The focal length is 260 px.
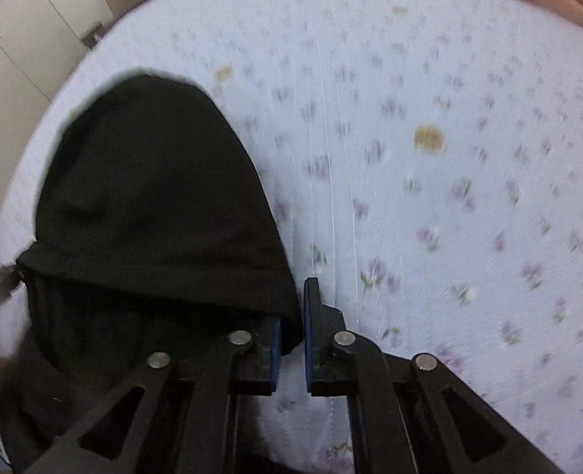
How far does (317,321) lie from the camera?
0.297ft

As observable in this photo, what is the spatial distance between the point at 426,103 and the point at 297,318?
14.9 cm

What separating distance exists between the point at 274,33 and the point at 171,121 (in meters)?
0.176

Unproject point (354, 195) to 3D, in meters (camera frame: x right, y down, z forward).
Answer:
(0.031, -0.020, 0.126)

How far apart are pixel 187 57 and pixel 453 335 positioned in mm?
349

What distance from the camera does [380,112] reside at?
0.143 meters

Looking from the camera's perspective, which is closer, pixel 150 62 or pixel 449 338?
pixel 449 338

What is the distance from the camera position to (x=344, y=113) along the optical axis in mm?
149

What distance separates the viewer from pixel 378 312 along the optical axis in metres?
0.103

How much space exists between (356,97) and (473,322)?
0.478 feet

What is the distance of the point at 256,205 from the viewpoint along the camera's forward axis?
12.5cm

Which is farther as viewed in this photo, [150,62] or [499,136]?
[150,62]

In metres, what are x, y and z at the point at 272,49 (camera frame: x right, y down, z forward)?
(-0.019, -0.174, 0.203)

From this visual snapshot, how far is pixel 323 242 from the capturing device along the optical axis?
4.74 inches

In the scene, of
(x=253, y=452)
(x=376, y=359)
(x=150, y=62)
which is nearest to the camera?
(x=376, y=359)

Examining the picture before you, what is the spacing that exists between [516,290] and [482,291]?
0.067 feet

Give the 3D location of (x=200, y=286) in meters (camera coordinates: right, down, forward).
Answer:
(-0.039, 0.021, 0.107)

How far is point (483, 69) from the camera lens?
0.142 m

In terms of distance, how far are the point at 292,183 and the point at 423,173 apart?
6.9cm

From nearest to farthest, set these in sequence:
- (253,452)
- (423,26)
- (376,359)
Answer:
(376,359)
(253,452)
(423,26)

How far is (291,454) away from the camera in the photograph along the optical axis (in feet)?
0.298

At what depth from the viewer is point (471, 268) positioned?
9.8 centimetres
